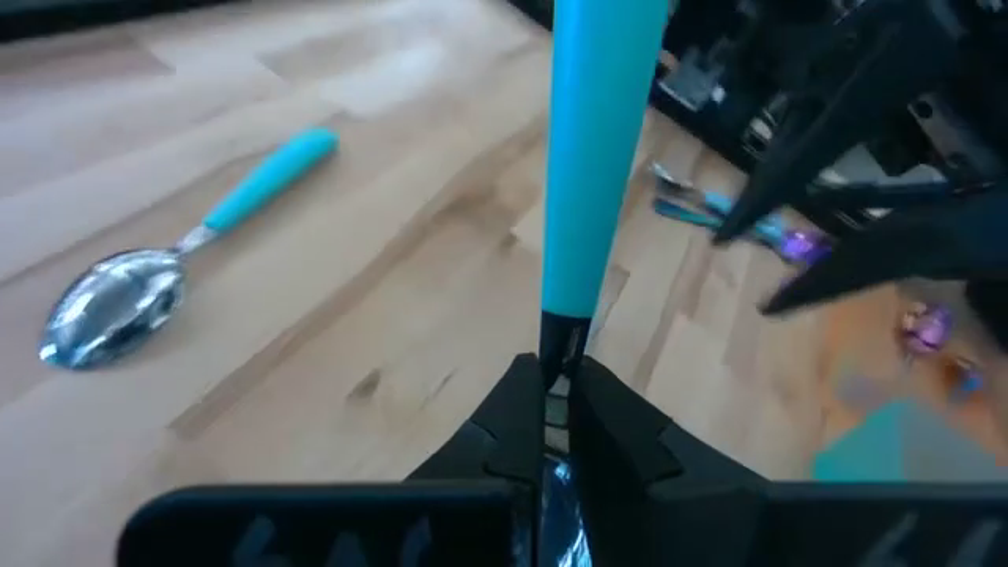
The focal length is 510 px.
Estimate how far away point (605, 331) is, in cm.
33.3
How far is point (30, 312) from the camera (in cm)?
20.7
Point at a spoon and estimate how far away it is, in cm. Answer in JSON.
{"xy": [120, 300], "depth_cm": 21.3}
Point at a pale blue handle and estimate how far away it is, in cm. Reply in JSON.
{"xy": [607, 32], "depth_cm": 6.5}
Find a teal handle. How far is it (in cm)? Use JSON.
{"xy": [309, 147], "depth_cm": 30.5}
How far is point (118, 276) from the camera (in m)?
0.216
